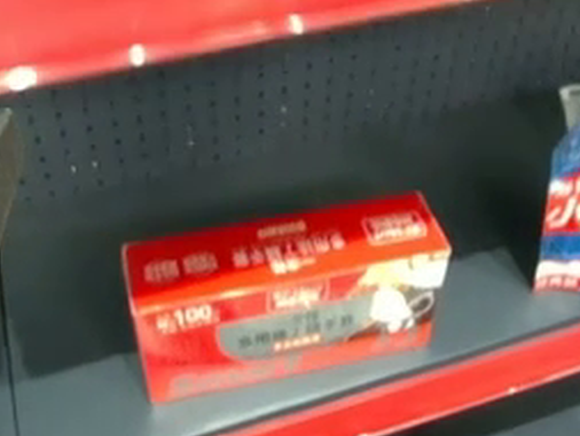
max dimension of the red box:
238 millimetres
